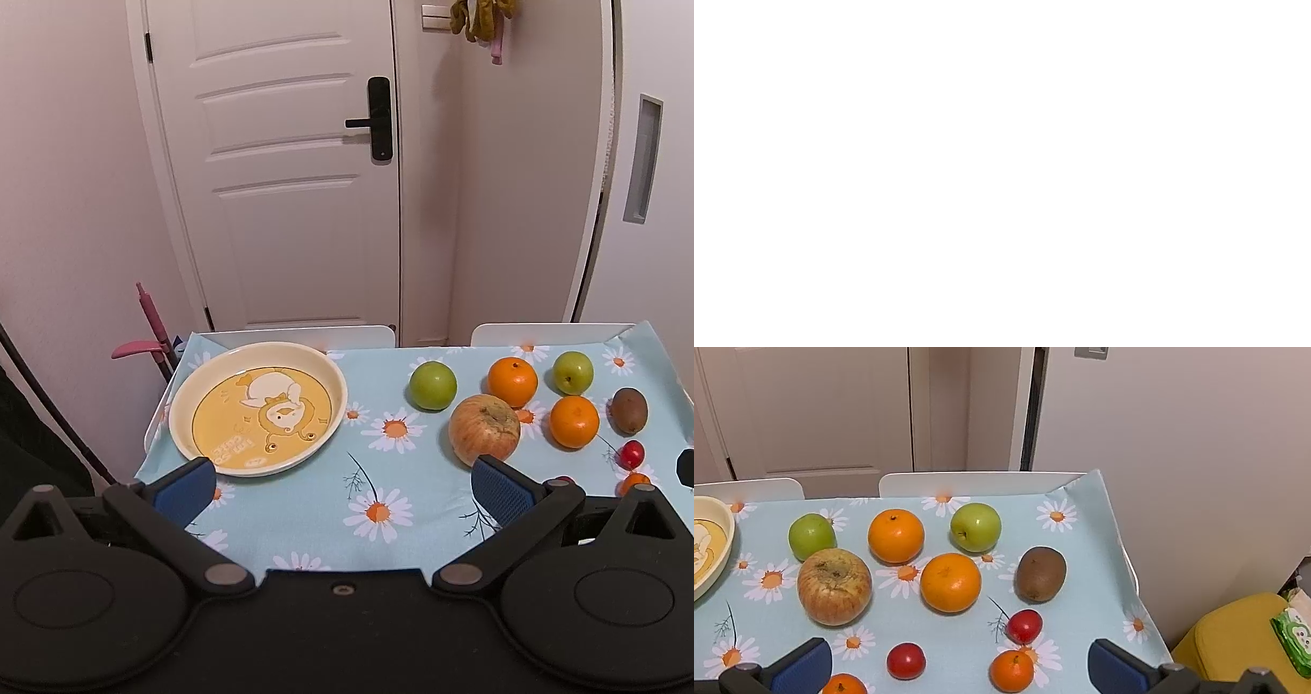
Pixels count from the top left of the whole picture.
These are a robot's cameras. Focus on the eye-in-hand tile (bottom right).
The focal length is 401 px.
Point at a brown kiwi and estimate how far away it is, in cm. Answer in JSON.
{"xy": [1041, 575], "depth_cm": 38.5}
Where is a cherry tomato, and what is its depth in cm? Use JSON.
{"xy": [906, 660], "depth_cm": 32.4}
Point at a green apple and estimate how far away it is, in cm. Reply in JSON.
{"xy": [812, 537], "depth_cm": 40.8}
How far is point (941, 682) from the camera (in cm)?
33.7
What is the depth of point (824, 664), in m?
0.12
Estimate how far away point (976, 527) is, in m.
0.42
